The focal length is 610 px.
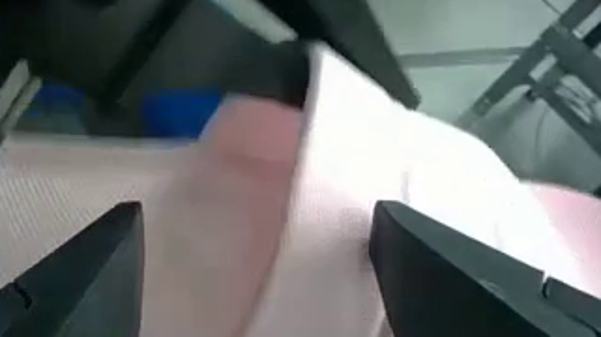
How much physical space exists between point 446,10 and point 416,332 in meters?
3.837

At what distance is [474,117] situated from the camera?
3.006 metres

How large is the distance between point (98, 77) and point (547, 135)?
10.858 feet

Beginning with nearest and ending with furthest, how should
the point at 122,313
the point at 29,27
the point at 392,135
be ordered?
the point at 122,313 < the point at 29,27 < the point at 392,135

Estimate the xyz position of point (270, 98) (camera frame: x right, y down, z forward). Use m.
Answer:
(-0.007, -0.016, 0.134)

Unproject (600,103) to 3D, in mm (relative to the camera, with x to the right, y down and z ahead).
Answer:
(1327, -297, 2917)

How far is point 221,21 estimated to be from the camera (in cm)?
11.8

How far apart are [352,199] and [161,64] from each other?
0.044 metres

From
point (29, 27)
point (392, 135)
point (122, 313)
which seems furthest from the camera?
point (392, 135)

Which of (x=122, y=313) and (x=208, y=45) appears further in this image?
(x=208, y=45)

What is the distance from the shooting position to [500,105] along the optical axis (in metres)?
3.168

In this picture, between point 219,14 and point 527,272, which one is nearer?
point 527,272

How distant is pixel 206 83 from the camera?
121 mm

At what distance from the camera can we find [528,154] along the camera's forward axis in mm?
2980

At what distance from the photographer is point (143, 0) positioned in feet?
0.364

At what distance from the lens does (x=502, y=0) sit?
4.271 m

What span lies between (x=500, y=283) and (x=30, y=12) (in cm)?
8.9

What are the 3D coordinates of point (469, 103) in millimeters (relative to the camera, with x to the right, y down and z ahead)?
(803, -319, 3079)

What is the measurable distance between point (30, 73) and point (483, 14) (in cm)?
412.5

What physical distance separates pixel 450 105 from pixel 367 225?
116.29 inches

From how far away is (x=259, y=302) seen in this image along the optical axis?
0.371 feet

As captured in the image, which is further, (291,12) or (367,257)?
(291,12)

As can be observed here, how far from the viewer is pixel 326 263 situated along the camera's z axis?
0.113m
